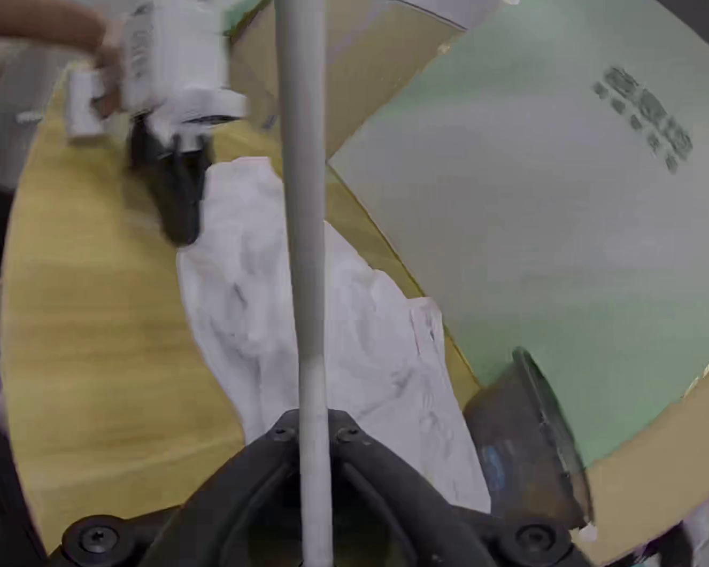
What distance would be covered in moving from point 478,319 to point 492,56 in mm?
752

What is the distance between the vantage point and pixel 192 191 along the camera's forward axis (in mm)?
235

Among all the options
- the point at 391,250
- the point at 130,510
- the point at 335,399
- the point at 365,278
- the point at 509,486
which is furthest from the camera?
the point at 391,250

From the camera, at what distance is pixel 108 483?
0.103m

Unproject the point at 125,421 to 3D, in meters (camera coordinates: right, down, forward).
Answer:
(-0.136, 0.085, 0.135)

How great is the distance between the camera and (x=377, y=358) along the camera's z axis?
36.3cm

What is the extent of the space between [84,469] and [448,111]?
0.965 m

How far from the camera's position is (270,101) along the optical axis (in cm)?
112.8

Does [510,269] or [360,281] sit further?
[510,269]

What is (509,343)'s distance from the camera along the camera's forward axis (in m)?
0.651

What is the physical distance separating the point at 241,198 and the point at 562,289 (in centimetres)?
67.6

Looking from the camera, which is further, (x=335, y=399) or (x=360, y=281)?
(x=360, y=281)

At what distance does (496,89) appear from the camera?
0.676 metres

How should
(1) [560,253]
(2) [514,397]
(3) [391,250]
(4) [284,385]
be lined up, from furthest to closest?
1. (3) [391,250]
2. (1) [560,253]
3. (2) [514,397]
4. (4) [284,385]

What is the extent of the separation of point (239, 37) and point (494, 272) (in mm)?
1944

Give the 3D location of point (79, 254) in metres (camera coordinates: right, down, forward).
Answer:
(-0.212, -0.024, 0.170)

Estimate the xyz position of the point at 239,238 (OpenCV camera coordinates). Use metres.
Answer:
(-0.128, -0.051, 0.323)

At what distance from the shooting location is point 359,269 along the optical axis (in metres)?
0.516

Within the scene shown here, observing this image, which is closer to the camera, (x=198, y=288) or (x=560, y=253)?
(x=198, y=288)

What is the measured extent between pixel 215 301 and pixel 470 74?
2.966ft

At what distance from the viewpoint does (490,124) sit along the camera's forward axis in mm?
690

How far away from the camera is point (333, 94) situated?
96.2cm

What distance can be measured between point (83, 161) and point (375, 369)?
0.407 metres
